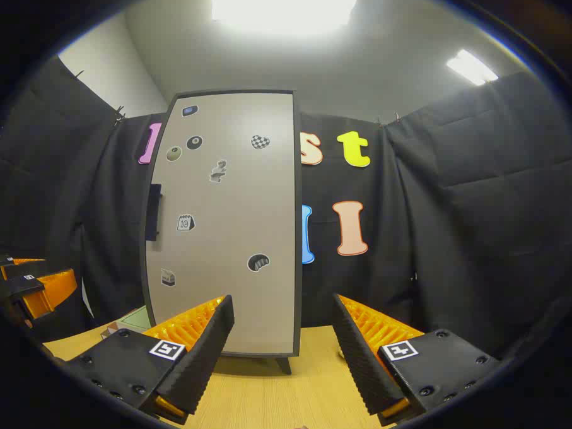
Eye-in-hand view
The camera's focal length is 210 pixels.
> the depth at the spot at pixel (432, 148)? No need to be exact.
~77 centimeters
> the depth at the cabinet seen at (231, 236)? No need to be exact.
~40 centimeters
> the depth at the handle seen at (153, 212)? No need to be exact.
~37 centimeters
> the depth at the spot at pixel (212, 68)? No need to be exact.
~150 centimeters
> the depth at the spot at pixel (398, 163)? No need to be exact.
~95 centimeters
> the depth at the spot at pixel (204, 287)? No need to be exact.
~38 centimeters
